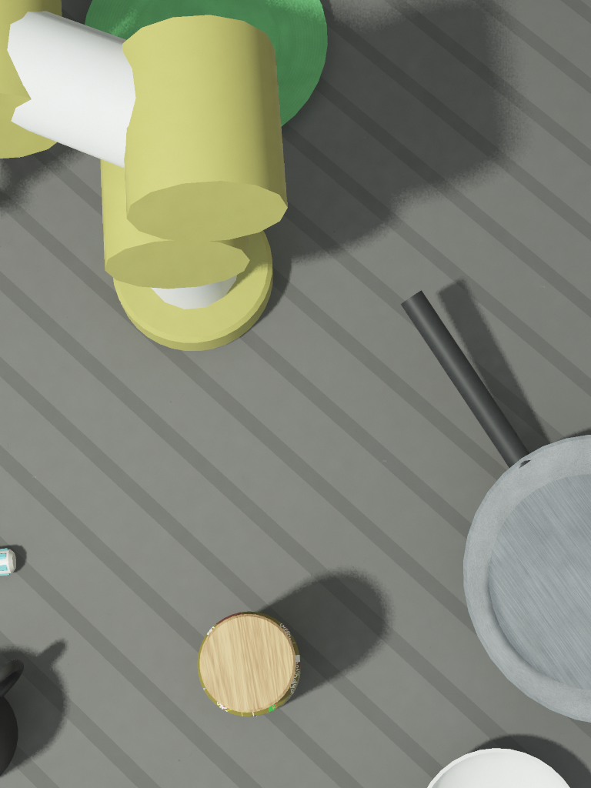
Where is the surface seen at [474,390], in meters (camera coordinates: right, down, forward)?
(0.152, -0.003, 1.091)

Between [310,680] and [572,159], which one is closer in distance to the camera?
[310,680]

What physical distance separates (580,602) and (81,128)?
0.575m

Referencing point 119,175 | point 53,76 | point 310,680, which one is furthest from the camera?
point 310,680

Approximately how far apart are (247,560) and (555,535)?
26.9 centimetres

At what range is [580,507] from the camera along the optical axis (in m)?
1.121

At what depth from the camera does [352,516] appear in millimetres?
1125

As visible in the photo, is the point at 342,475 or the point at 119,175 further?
the point at 342,475

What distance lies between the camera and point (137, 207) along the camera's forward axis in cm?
85.4

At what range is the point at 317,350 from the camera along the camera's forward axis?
116.1 cm

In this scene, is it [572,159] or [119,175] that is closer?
[119,175]

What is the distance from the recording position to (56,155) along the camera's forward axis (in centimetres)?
120.7

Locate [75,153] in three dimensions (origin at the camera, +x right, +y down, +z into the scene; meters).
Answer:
(-0.207, -0.226, 1.208)

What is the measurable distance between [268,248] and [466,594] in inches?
13.75

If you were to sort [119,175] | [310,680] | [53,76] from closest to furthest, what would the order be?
1. [53,76]
2. [119,175]
3. [310,680]

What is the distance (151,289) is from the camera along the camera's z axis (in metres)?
1.139

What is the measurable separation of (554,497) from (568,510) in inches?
0.64

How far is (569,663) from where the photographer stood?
1090 mm

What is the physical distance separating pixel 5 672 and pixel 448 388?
1.479 feet

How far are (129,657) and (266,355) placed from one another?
0.291 metres

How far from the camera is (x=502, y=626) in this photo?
1098 millimetres

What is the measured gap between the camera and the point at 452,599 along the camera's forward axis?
1.108m

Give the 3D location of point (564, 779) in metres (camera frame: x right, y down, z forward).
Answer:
(0.224, 0.321, 1.072)
